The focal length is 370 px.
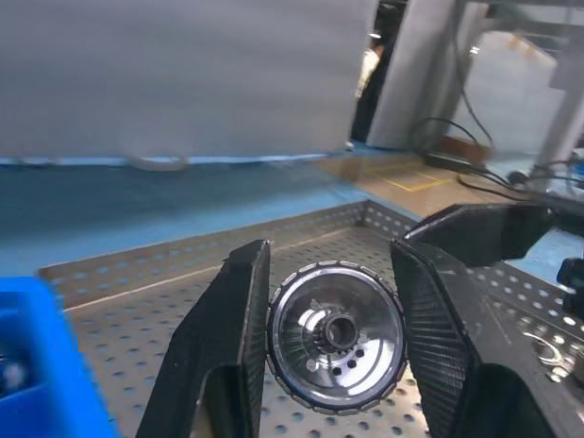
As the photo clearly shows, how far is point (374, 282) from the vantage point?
9.8 cm

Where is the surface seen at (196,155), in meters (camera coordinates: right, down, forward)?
(-0.161, -0.108, 0.623)

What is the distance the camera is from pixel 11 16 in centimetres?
40.3

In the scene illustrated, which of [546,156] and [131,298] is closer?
[131,298]

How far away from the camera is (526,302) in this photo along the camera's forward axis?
38.8 centimetres

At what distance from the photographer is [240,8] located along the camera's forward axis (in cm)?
57.4

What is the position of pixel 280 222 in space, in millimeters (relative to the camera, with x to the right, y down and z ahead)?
(-12, 4, 401)

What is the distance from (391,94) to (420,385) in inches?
38.31

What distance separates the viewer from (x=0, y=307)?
19.3cm

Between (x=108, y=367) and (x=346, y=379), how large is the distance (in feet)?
0.647

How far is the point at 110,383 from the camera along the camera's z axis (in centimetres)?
22.1

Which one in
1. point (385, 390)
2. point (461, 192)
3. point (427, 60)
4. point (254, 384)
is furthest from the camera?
point (427, 60)

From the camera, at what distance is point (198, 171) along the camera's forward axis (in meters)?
0.602

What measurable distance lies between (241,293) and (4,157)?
526 millimetres

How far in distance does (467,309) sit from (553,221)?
0.405 ft

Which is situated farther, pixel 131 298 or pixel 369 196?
pixel 369 196

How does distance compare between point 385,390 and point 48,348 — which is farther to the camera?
point 48,348

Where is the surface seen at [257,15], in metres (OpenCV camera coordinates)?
(-0.057, -0.333, 0.598)

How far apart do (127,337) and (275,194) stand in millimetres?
348

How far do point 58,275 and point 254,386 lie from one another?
0.823 ft

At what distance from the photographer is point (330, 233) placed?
0.475 meters

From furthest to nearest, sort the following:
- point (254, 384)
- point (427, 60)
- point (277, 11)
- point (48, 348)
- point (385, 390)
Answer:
point (427, 60) → point (277, 11) → point (48, 348) → point (385, 390) → point (254, 384)

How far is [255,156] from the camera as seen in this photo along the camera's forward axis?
710mm
